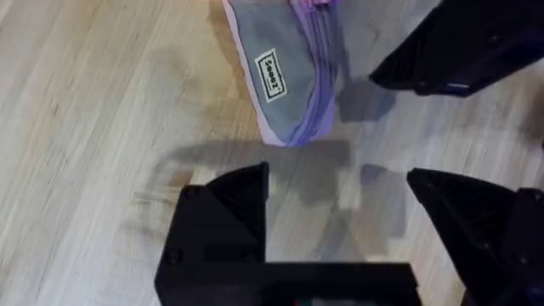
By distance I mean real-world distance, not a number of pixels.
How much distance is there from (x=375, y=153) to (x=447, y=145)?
0.244 feet

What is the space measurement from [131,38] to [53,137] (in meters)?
0.121

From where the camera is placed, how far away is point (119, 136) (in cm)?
29.9

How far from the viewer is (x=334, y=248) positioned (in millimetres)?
298

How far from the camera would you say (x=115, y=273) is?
0.946 ft

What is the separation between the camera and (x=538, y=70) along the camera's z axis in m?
0.321

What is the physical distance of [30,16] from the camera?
306 millimetres

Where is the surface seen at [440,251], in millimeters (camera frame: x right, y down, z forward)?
(167, 92, 302)

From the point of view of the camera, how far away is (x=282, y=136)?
0.880ft

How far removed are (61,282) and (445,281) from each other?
0.363m

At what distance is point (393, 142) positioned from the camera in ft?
1.014

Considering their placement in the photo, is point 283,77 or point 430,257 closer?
point 283,77

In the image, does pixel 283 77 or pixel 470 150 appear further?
pixel 470 150

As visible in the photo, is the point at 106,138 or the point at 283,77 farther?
the point at 106,138

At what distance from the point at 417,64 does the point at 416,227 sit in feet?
0.604

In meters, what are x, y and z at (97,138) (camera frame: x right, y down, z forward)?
(-0.166, -0.018, 0.298)

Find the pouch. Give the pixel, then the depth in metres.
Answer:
(289, 72), 0.243 metres

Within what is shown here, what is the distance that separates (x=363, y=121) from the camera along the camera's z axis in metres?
0.310
